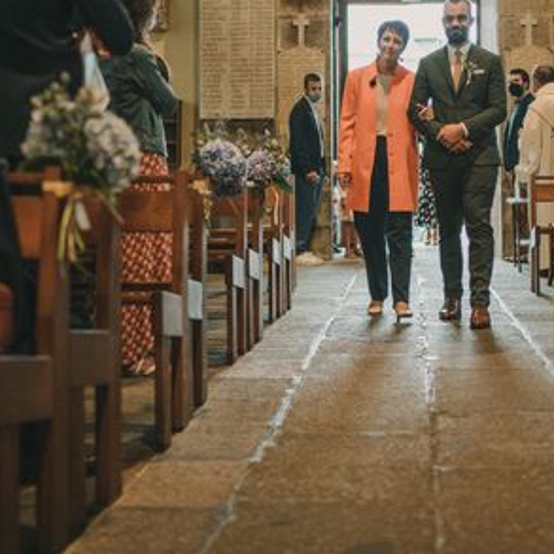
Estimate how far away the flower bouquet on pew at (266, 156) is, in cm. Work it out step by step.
Opposite edges: (268, 131), (268, 185)
Physical span ≈ 26.9 cm
Apparent span = 185 − 131 = 54 px
Focal length ≈ 1350 px
Depth = focal length × physical span ÷ apparent span = 1350 × 26.9 ÷ 54 = 672.5 cm
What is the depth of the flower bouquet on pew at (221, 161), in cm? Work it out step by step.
Opposite edges: (221, 128), (221, 196)
Physical span ≈ 30.9 cm
Apparent span = 196 − 128 = 68 px
Depth = focal length × physical span ÷ apparent span = 1350 × 30.9 ÷ 68 = 613.5 cm
